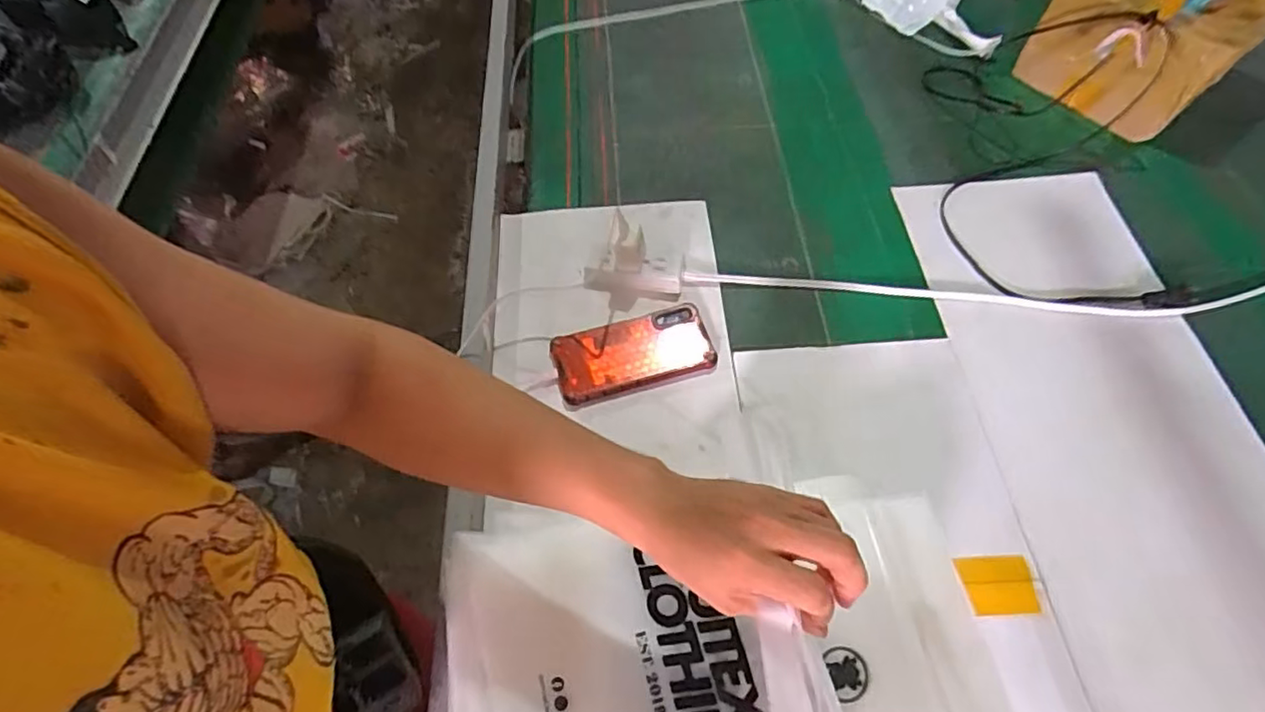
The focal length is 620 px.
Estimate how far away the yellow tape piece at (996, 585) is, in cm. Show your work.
Edges: (952, 560), (1041, 611)
Physical size parallel to the image plane ≈ 8.8 cm
Apparent size = sqrt((1041 - 952)^2 + (611 - 560)^2) = 103 px
Depth = focal length * physical size / apparent size = 620 * 8.8 / 103 = 53.0 cm
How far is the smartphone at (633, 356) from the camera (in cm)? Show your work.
Edges: (557, 380), (710, 336)
Physical size parallel to the image plane ≈ 16.9 cm
Apparent size = sqrt((710 - 557)^2 + (380 - 336)^2) = 159 px
Depth = focal length * physical size / apparent size = 620 * 16.9 / 159 = 65.9 cm
